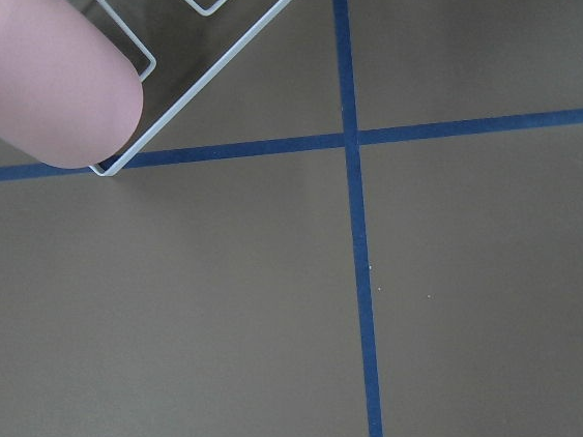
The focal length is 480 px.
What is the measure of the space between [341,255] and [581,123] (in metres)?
0.186

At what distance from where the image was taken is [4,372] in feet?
1.164

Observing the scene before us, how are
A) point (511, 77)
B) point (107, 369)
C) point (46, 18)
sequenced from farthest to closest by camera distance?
point (107, 369)
point (511, 77)
point (46, 18)

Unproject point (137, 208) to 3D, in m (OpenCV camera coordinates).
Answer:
(-0.109, -0.007, 0.342)

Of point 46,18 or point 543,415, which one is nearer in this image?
point 46,18

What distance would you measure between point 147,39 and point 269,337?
8.83 inches

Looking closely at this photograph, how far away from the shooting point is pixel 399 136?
1.086ft

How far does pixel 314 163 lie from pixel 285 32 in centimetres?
9.0

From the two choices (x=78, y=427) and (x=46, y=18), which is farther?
(x=78, y=427)

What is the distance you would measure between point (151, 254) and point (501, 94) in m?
0.266

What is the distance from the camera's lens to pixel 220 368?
349mm

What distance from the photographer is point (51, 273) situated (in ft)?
1.141

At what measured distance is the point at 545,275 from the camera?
1.097ft

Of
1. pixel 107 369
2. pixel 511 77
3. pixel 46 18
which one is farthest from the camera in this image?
pixel 107 369

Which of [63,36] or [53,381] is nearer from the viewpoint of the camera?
[63,36]

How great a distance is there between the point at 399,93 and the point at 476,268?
13.3cm

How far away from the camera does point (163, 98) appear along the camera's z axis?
13.19 inches

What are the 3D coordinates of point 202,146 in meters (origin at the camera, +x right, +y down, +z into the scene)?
(-0.062, -0.050, 0.337)

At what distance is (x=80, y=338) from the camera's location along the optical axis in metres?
0.351

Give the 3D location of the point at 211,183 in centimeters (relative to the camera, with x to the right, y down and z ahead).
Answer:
(-5.6, -2.4, 33.8)

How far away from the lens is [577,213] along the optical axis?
1.083 ft

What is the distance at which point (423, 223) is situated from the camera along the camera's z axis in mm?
335

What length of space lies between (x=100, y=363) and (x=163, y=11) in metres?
0.253
